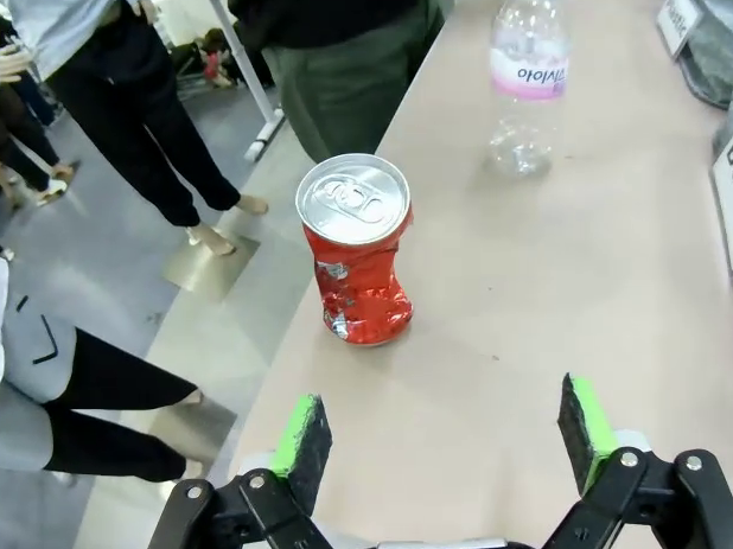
I want the one farther from the camera, the crushed red can @ (356, 254) or pixel (523, 308).
Options: the crushed red can @ (356, 254) | pixel (523, 308)
Answer:
pixel (523, 308)
Looking at this photo, what's the depth of pixel (679, 417)?
Options: 5 in | 20 in | 8 in | 13 in
Answer:
8 in
Is pixel (435, 348) more remote from the camera than pixel (511, 183)?
Options: Yes | No
Answer:
No
Check: pixel (434, 204) nearer than 7.6 in to camera?
Options: Yes | No
Answer:
No
How far does the camera sit from pixel (329, 270)?
Options: 9 in | 4 in
Answer:
9 in
How much is the distance from pixel (511, 183) to the crushed red can @ (356, 254)?
Options: 8 in | 16 in
Answer:
8 in
